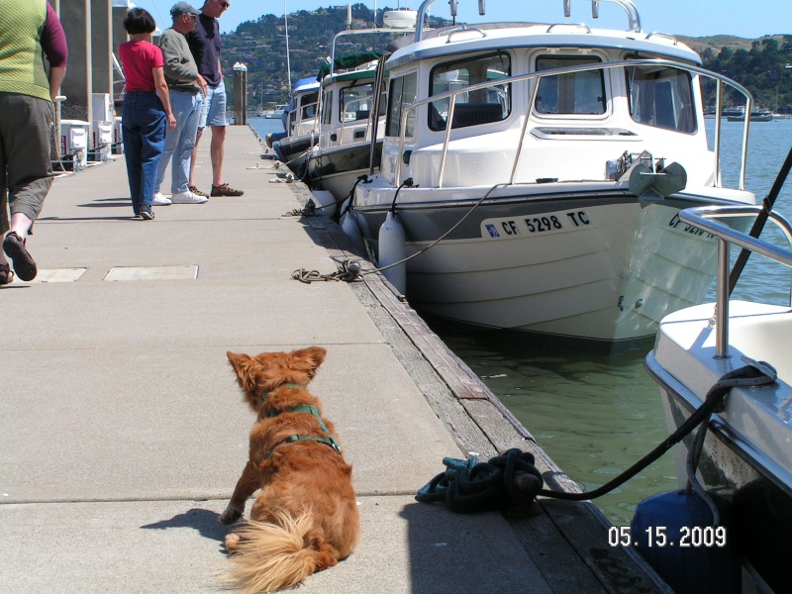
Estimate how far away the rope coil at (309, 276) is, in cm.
858.4
